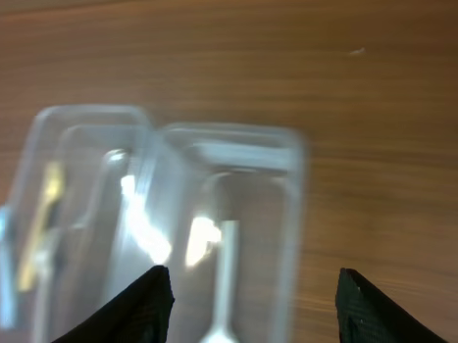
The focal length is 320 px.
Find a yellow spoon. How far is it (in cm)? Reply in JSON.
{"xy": [54, 172], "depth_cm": 41.1}
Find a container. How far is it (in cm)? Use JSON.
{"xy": [165, 180], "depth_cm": 37.1}
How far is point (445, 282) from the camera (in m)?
0.28
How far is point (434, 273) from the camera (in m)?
0.28
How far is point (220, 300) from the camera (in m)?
0.32
